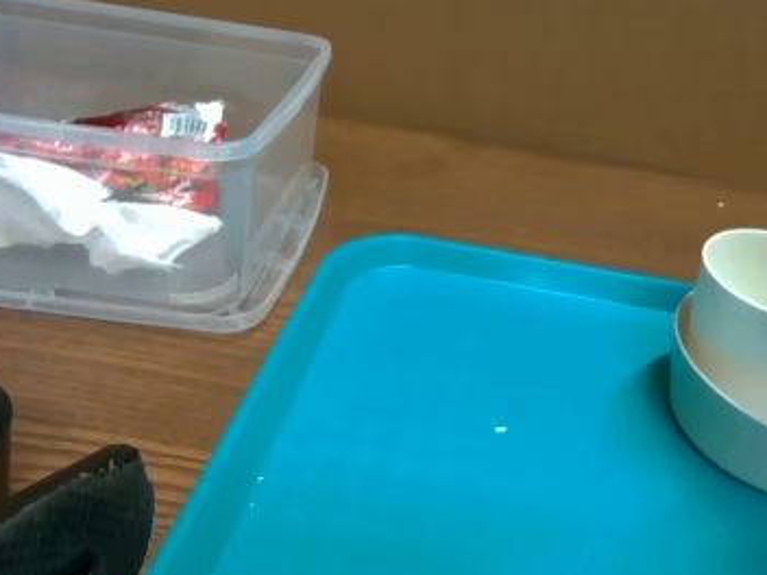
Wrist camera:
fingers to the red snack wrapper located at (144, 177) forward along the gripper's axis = 22.9 cm
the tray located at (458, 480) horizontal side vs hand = left
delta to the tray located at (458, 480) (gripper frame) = 1.4 cm to the left, 15.2 cm down, 15.2 cm forward
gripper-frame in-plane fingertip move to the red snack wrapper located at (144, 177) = 15.8 cm to the left, 4.5 cm down
